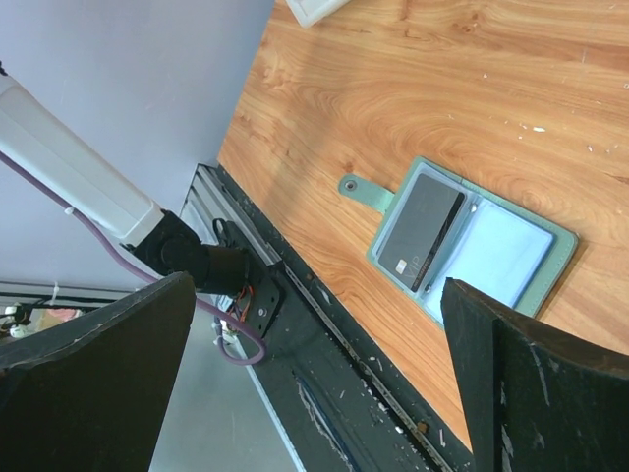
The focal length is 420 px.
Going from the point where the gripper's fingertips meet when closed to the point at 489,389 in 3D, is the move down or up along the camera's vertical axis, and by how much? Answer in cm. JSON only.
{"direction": "down", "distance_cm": 2.0}

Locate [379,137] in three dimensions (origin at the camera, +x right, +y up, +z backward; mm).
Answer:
(64, 97, -410)

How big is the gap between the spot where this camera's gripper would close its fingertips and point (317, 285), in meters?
0.30

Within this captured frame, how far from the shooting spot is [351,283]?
0.41 metres

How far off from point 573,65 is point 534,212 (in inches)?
3.96

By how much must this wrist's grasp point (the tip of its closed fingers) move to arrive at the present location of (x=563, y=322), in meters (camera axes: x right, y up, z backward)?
(0.150, -0.035, -0.099)

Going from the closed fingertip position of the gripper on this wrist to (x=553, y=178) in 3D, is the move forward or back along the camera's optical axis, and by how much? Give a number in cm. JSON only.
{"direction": "forward", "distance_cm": 11.7}

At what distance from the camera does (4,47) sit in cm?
58.6

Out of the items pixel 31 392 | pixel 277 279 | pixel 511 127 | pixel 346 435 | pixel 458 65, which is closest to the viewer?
pixel 31 392

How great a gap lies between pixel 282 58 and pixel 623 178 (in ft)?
1.59

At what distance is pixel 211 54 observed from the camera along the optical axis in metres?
0.70

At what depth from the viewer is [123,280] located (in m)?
0.84

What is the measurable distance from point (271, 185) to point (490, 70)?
320 mm

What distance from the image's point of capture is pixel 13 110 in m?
0.39

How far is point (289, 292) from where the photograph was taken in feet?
1.60

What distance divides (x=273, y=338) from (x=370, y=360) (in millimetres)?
153

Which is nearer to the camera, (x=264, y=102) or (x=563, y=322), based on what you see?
(x=563, y=322)

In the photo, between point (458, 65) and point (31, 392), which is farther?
point (458, 65)

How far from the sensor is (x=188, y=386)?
66.4 cm

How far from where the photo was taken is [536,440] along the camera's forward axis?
0.254 feet

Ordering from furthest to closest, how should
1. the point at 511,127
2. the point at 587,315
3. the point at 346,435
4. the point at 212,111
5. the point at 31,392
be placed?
the point at 212,111 → the point at 346,435 → the point at 511,127 → the point at 587,315 → the point at 31,392

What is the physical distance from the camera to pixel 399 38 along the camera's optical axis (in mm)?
410

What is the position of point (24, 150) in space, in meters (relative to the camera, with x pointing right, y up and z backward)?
(-0.267, 0.078, -0.396)

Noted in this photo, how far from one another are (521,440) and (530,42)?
0.990 ft

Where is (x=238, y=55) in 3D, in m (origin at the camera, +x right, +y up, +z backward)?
(-0.129, 0.307, -0.721)

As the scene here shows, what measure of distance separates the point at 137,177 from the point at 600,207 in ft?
2.32

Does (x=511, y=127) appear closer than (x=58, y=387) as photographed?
No
